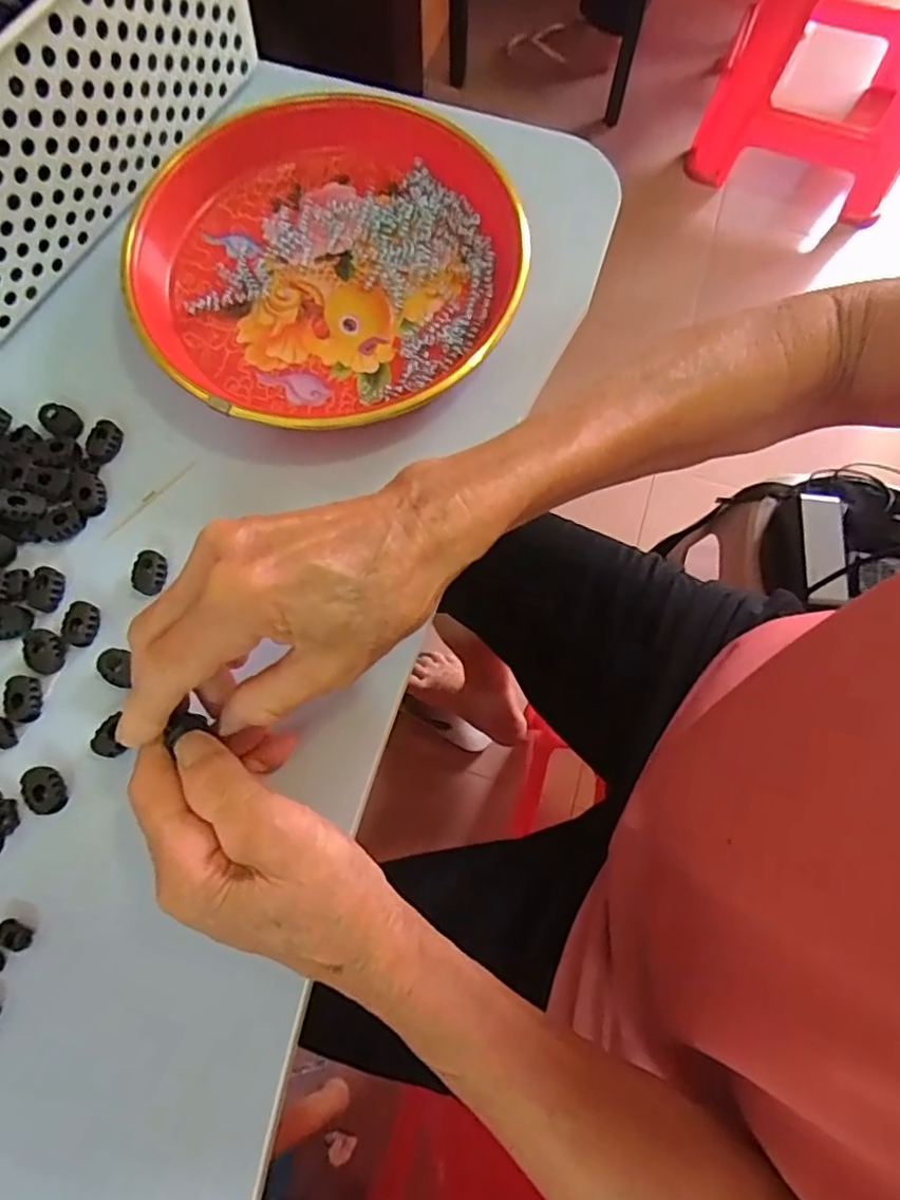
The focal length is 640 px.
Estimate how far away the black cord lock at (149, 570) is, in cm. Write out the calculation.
Opposite edges: (149, 549), (149, 597)
Actual size ≈ 2.4 cm
Size in pixels = 597 - 549 = 48 px
Distance = focal length * actual size / size in pixels = 640 * 2.4 / 48 = 32.0 cm
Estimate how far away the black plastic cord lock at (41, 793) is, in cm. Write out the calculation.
Opposite edges: (44, 766), (44, 816)
Actual size ≈ 2.3 cm
Size in pixels = 816 - 766 = 50 px
Distance = focal length * actual size / size in pixels = 640 * 2.3 / 50 = 29.4 cm
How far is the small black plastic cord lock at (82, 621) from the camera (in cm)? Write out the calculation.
Opposite edges: (80, 601), (80, 648)
Actual size ≈ 2.3 cm
Size in pixels = 648 - 601 = 47 px
Distance = focal length * actual size / size in pixels = 640 * 2.3 / 47 = 31.3 cm
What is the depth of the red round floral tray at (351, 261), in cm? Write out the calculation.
Opposite edges: (121, 261), (530, 261)
Actual size ≈ 23.3 cm
Size in pixels = 530 - 121 = 409 px
Distance = focal length * actual size / size in pixels = 640 * 23.3 / 409 = 36.5 cm
